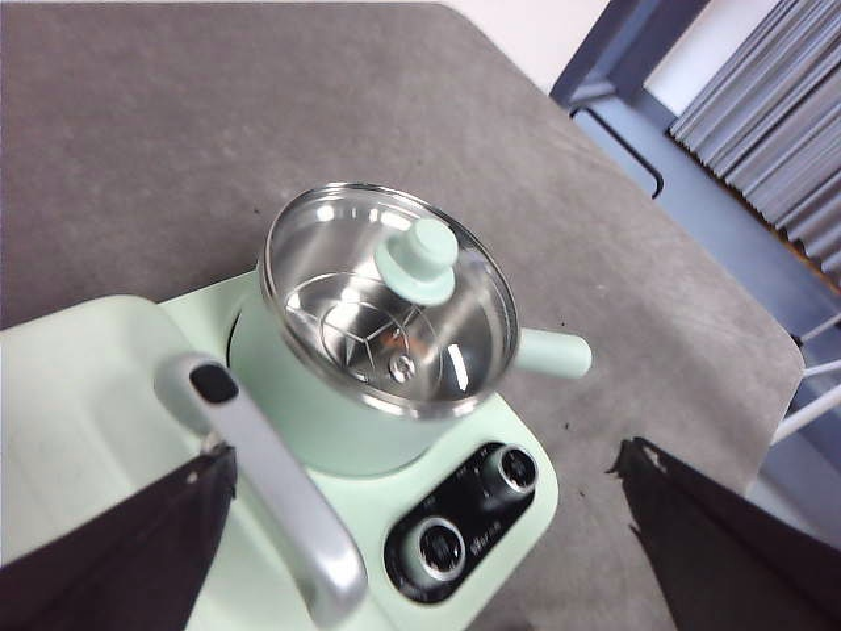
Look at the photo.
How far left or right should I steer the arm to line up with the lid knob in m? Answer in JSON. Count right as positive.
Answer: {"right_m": -0.010}
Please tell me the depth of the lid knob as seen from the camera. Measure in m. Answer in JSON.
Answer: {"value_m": 0.314}
